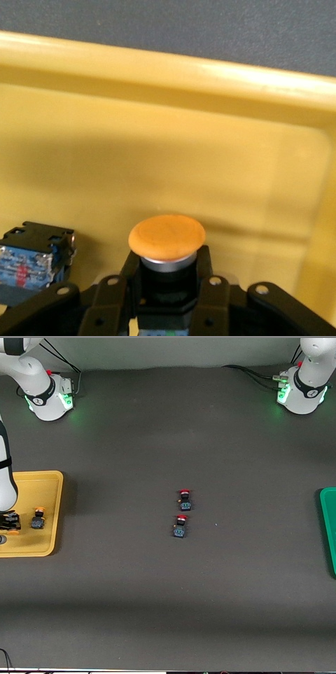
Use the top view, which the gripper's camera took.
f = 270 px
How wide is the orange-capped button seen at (x=167, y=241) from the gripper's point of view? Tell me briefly. Answer: Approximately 3.9 cm.
Tell me the distance from the viewpoint to the orange-capped button seen at (x=167, y=241). Tell me briefly. Answer: I'd say 13.4 cm.
